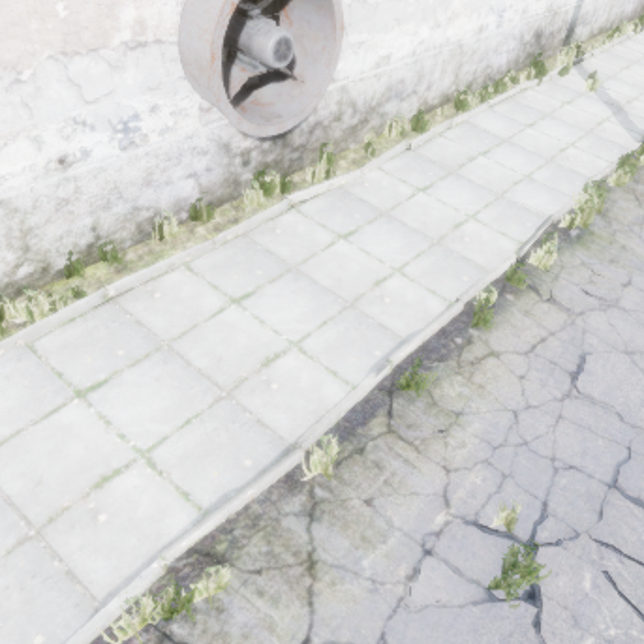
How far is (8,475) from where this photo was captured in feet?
19.3

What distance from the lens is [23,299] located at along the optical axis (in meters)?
7.44

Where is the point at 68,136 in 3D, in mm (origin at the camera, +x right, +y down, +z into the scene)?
(-2670, -2025, 6721)

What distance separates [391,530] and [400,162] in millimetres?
6819

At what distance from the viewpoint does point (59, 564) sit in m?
5.34

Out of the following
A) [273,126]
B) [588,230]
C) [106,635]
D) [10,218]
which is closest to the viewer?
[106,635]

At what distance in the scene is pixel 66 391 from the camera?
653 centimetres

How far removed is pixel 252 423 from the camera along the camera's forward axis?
20.9ft

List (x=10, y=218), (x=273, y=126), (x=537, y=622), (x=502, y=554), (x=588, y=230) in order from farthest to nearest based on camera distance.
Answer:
(x=588, y=230), (x=273, y=126), (x=10, y=218), (x=502, y=554), (x=537, y=622)

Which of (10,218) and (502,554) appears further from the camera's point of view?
(10,218)

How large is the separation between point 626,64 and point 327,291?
13.4 metres

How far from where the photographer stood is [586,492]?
595 centimetres

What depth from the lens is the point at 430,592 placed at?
5.21 m

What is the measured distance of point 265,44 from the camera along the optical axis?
7125mm

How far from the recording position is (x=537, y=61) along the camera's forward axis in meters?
14.0

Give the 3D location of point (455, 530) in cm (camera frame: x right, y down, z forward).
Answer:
(126, 190, 559)

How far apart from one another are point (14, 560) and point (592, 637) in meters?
4.73

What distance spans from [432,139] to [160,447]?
25.6ft

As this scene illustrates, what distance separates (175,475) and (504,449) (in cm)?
327

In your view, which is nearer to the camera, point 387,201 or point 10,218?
point 10,218

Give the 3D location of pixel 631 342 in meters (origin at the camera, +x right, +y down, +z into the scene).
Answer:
(4.12, 0.27, 7.53)

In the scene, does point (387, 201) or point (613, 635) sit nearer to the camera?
point (613, 635)

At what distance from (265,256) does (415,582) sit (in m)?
4.63
